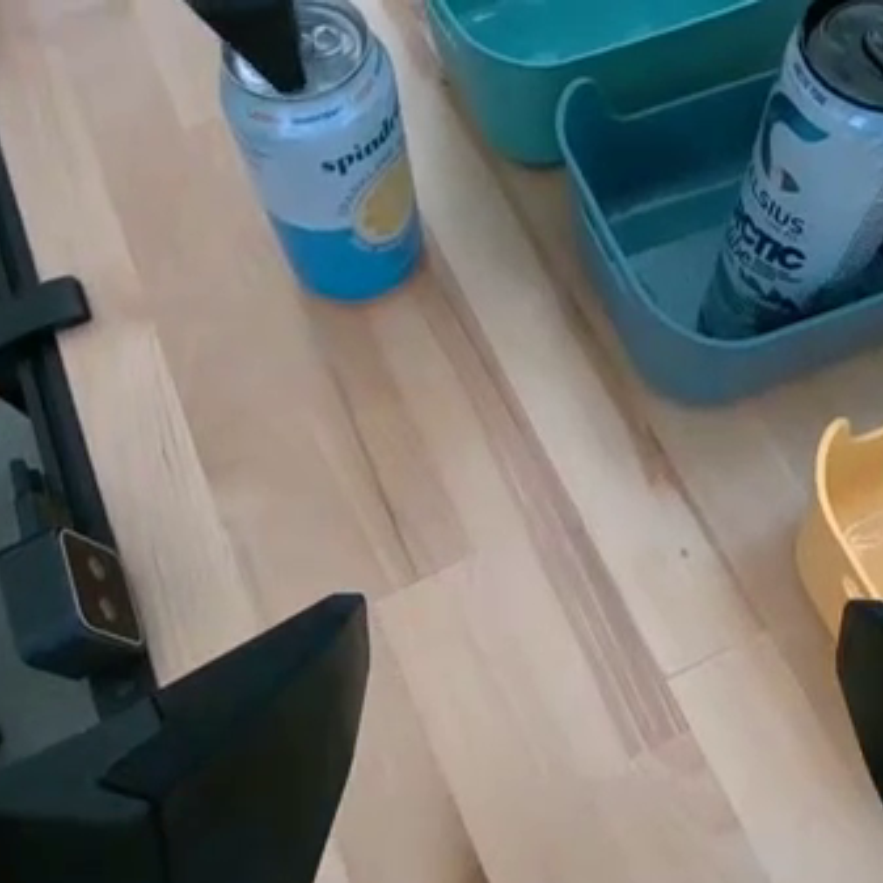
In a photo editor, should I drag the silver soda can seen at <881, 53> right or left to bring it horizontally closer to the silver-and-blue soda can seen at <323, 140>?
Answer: Left.
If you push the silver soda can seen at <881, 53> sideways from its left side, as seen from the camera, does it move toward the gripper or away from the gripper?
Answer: Away from the gripper.
